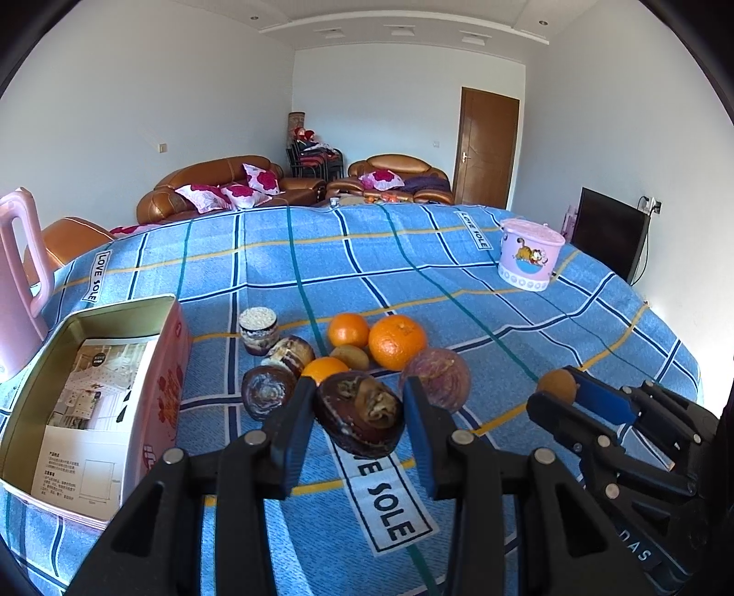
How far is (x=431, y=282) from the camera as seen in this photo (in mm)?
341

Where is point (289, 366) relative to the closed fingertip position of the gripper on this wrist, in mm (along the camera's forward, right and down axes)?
(49, -46, 1)

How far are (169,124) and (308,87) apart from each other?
2553 mm

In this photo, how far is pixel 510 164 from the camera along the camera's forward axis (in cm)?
334.4

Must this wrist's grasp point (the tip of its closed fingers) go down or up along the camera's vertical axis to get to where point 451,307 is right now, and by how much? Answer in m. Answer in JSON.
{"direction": "up", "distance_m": 0.042}

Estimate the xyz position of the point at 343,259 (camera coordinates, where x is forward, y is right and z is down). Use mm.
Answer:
(376, -21, -74)

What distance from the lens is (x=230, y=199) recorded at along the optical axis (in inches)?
83.28

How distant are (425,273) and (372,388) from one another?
0.921ft

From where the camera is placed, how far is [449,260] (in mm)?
408

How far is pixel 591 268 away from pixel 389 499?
1.442 ft

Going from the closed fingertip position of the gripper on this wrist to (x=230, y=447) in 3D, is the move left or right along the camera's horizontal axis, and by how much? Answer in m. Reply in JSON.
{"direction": "left", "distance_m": 0.038}

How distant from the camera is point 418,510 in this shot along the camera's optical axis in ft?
0.41

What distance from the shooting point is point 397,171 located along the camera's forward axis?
133.01 inches

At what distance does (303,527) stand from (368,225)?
0.39 m

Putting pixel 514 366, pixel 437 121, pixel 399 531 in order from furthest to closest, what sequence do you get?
pixel 437 121 → pixel 514 366 → pixel 399 531

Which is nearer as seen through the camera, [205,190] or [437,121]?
[205,190]

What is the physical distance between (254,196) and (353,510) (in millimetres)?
2642

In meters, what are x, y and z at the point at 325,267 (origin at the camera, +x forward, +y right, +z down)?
(0.355, -0.043, -0.059)

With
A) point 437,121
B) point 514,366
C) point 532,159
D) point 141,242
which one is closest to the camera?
point 514,366

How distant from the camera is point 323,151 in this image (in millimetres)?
3400

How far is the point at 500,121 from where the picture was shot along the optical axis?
3018mm

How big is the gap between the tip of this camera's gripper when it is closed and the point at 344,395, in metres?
0.03

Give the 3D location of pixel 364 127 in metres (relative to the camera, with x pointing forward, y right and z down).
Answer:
(3.512, 0.076, -2.776)

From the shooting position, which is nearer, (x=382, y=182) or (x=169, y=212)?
(x=169, y=212)

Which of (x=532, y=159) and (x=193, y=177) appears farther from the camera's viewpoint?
(x=532, y=159)

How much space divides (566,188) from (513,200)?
131.7 centimetres

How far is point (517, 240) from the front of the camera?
333 millimetres
